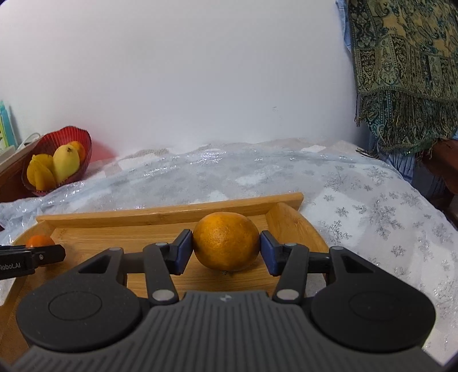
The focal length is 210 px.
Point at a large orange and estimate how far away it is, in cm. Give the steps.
Location: (226, 238)
Edge pixels: (193, 241), (259, 241)
Size in pixels = 259 - 193 = 66 px
Real size: about 4.1 cm
Depth = focal length * real size / size in pixels = 210 * 4.1 / 66 = 13.0 cm
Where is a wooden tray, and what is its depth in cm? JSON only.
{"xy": [85, 234], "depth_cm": 22.0}
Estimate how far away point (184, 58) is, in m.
0.437
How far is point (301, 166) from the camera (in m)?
0.341
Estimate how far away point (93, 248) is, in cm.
20.0
